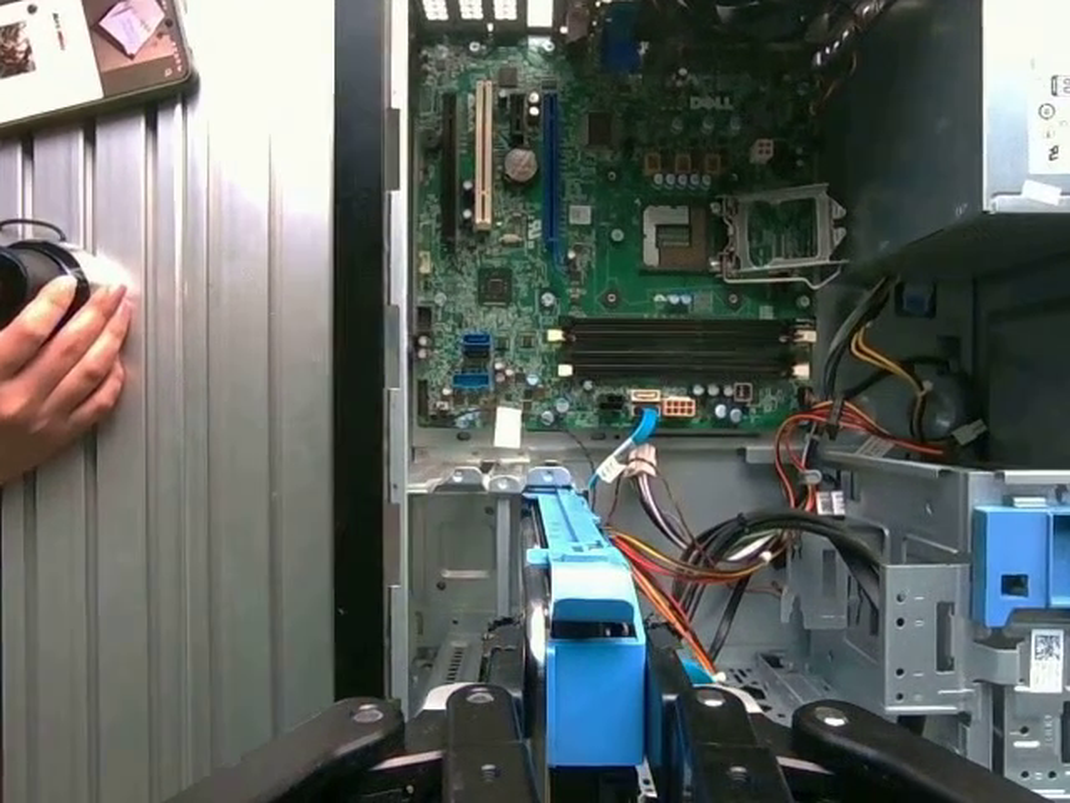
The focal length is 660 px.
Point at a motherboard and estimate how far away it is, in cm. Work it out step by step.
Pixel: (626, 213)
Opposite edges: (621, 426), (625, 47)
Span in the image = sqrt((625 - 621)**2 + (426 - 47)**2) = 379 px
True span ~ 23.1 cm
Distance from the camera = focal length * true span / span in the image = 660 * 23.1 / 379 = 40.2 cm
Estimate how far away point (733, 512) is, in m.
0.420
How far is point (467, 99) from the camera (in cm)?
40.1
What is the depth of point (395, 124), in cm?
25.2
